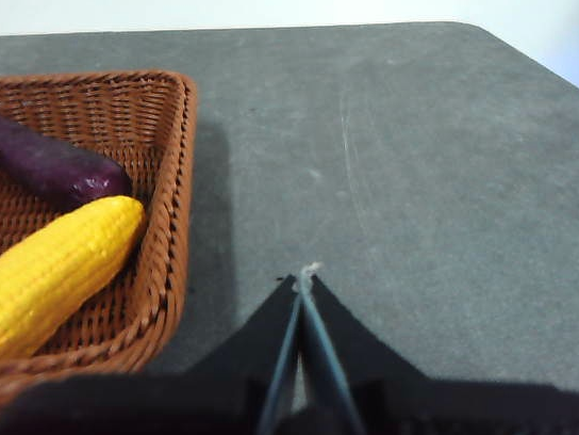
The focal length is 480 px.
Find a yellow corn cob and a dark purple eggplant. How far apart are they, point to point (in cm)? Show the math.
Yellow corn cob: pixel (49, 273), depth ≈ 22.5 cm
Dark purple eggplant: pixel (49, 163), depth ≈ 29.9 cm
Gap in the image plane ≈ 6.8 cm
Depth gap = 29.9 - 22.5 = 7.4 cm
Distance = √(gap in the image plane² + depth gap²) = √(6.8² + 7.4²) = 10.0 cm
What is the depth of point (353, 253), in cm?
31.5
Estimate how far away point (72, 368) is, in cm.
16.7
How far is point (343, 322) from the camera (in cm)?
9.9
